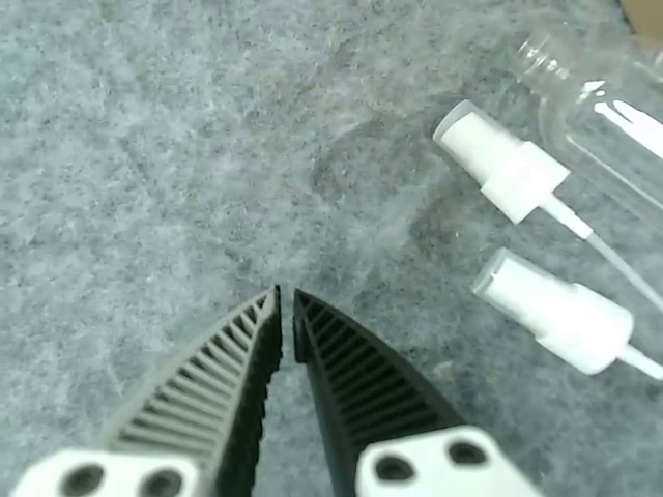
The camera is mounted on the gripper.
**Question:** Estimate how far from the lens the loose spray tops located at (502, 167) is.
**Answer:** Roughly 137 millimetres.

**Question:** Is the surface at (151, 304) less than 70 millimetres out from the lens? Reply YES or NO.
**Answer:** NO

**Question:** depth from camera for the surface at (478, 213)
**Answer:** I'd estimate 148 millimetres.

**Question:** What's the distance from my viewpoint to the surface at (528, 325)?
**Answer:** Roughly 133 millimetres.

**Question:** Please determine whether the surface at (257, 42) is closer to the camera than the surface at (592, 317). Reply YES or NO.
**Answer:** NO

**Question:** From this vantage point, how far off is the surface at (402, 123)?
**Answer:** Approximately 154 millimetres.

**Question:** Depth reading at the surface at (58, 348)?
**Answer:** It's about 143 millimetres away.

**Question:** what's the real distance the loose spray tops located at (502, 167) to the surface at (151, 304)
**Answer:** Approximately 114 millimetres.

